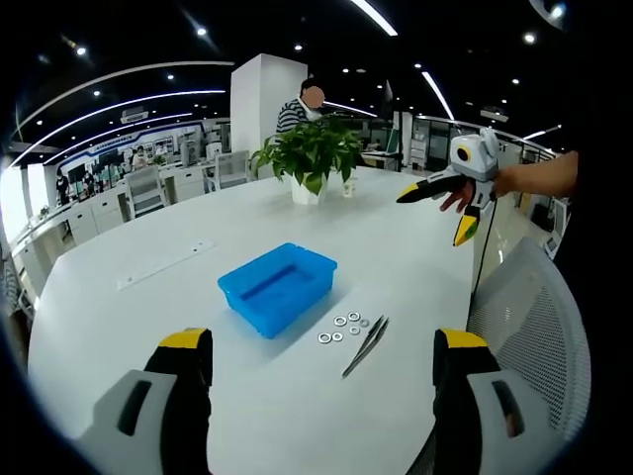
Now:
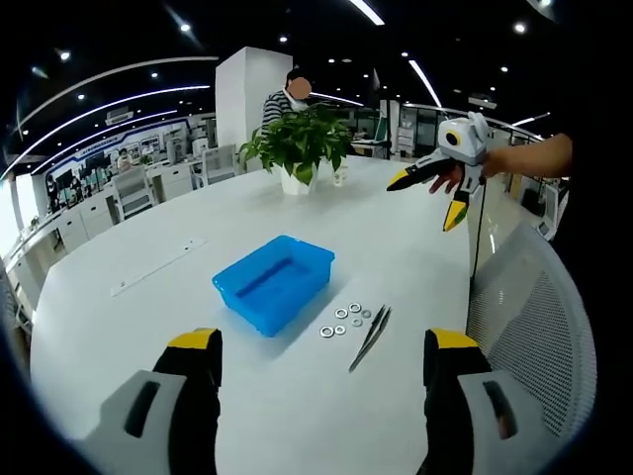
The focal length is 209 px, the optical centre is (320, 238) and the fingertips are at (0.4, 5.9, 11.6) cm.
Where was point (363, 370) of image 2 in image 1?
[358, 376]
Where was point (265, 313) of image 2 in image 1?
[266, 316]
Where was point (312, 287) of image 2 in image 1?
[313, 294]
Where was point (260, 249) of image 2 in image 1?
[266, 255]
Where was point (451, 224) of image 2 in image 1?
[461, 238]
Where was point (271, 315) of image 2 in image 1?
[272, 318]
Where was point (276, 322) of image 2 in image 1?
[276, 325]
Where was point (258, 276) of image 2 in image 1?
[263, 280]
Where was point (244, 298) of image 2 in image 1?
[248, 301]
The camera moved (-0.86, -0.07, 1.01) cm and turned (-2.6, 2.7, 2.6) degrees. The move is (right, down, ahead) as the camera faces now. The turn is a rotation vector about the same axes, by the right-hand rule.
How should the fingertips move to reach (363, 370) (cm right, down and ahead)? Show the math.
Match in image 1: (358, 376)
Lens distortion: too large to triangulate
Depth ≈ 21.0 cm
Right of the camera ≈ 5.1 cm
Down from the camera ≈ 15.7 cm
Offset = (right, down, depth) − fingertips = (5.1, 15.7, 21.0) − (0.4, 5.9, 11.6) = (4.7, 9.8, 9.4) cm
Between the fingers? no
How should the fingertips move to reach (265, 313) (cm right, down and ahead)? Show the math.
Match in image 1: (266, 316)
Lens distortion: small
With the camera's turn undone = (266, 316) rotated by (2.6, -2.7, -2.6) degrees = (260, 309)
Parallax in x = 260 − 265 = -5 px, too small to triangulate
Depth ≈ 23.0 cm
Right of the camera ≈ -6.5 cm
Down from the camera ≈ 8.9 cm
Offset = (right, down, depth) − fingertips = (-6.5, 8.9, 23.0) − (0.4, 5.9, 11.6) = (-6.9, 3.0, 11.4) cm
Between the fingers? no
